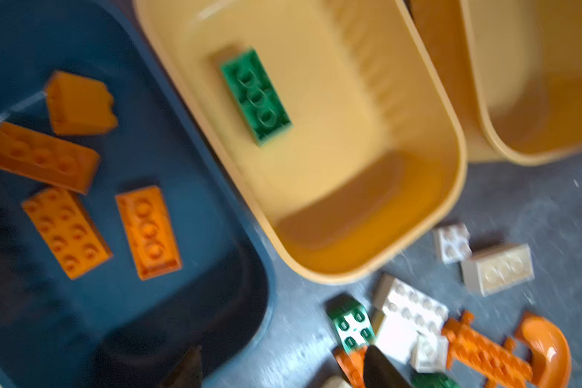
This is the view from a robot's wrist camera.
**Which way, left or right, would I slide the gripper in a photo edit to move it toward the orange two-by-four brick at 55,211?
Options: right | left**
left

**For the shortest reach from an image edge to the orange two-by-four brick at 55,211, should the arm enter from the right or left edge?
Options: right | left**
left

